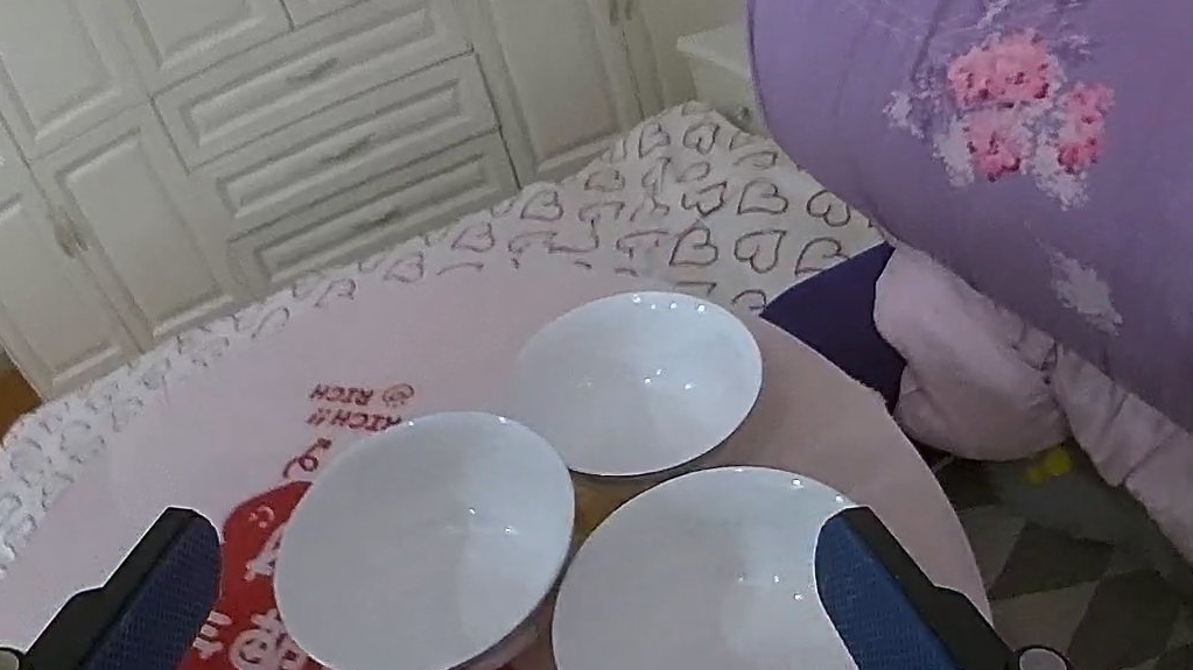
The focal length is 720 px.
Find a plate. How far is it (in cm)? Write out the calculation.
Pixel: (634, 383)
Edge pixels: (513, 384), (760, 384)
Span in pixels = 760 - 513 = 247 px
Physical span: about 11.6 cm
Distance from the camera = focal length * physical span / span in pixels = 720 * 11.6 / 247 = 33.8 cm
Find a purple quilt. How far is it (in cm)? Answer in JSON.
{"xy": [1062, 94], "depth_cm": 27.7}
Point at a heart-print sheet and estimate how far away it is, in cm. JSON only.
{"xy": [700, 205], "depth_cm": 124.9}
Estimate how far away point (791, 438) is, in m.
0.331
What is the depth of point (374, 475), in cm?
31.5
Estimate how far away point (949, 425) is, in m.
0.486
